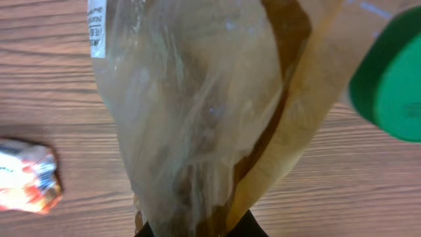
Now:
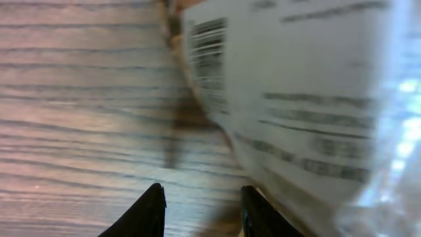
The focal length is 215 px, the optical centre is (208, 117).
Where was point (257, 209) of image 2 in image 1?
on the gripper
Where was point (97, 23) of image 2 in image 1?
out of view
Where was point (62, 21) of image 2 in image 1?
out of view
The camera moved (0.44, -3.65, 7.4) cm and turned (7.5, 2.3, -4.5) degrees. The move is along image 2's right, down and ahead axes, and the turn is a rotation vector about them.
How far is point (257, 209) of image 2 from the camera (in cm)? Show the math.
In image 1: it moves with the camera, so can't triangulate
Depth by eye ≈ 7.1 cm
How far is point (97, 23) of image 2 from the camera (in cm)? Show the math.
In image 1: out of view, so can't triangulate
Depth by eye ≈ 8.6 cm
